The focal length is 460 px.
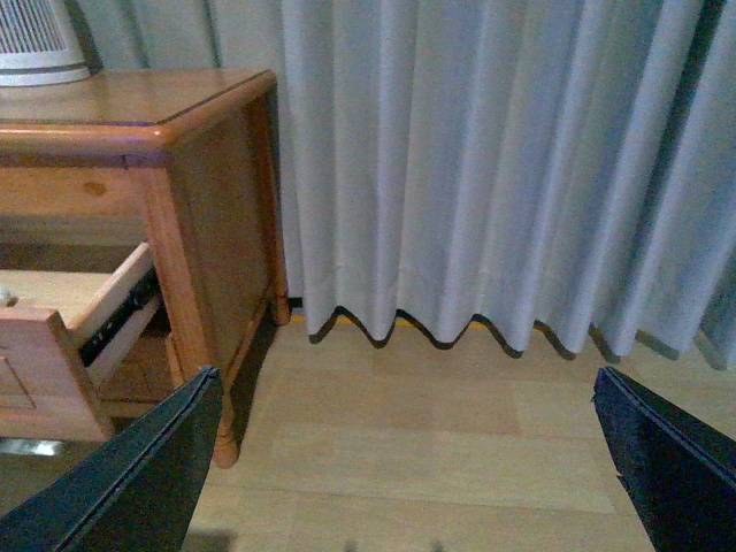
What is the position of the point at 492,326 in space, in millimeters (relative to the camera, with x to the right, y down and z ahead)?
(270, 97, 995)

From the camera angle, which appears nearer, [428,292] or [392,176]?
[392,176]

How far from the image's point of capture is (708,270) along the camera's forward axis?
76.9cm

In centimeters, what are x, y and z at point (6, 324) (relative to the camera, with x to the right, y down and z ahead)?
(-26.4, 3.2, 33.1)

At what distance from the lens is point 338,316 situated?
1021mm

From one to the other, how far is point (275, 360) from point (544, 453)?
50.8 centimetres

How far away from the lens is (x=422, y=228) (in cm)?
86.1

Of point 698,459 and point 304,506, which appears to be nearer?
point 698,459

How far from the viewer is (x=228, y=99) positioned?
0.542 metres

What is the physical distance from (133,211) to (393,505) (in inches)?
20.13

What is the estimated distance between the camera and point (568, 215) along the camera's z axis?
2.663 feet

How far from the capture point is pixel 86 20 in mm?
705

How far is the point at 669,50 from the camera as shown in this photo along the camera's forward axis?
0.610 m

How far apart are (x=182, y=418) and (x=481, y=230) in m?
0.772

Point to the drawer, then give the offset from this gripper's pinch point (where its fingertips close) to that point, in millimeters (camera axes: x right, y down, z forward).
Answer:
(52, 345), offset (-244, 25, 238)

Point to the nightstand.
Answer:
(139, 109)

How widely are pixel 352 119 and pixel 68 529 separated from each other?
0.751m

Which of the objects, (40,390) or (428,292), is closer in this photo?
(40,390)

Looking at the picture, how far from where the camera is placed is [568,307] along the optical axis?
2.798ft
